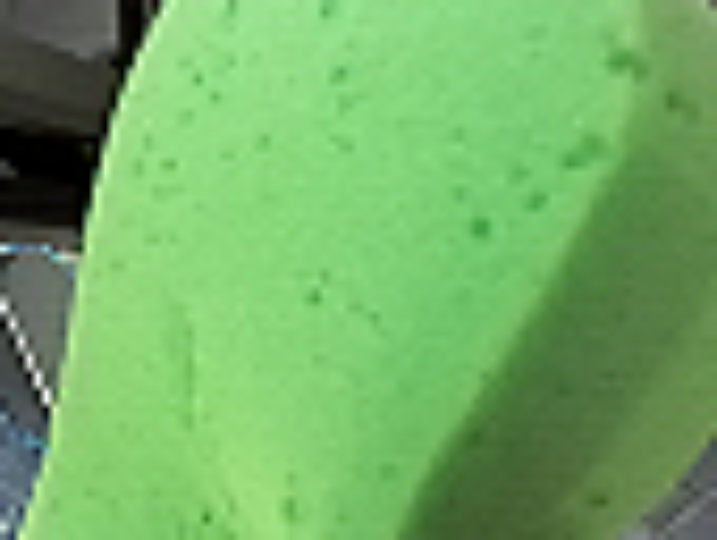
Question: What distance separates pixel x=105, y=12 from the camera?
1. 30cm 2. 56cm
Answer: 2. 56cm

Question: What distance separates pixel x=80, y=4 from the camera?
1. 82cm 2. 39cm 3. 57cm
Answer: 3. 57cm

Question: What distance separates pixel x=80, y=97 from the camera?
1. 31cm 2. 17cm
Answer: 1. 31cm

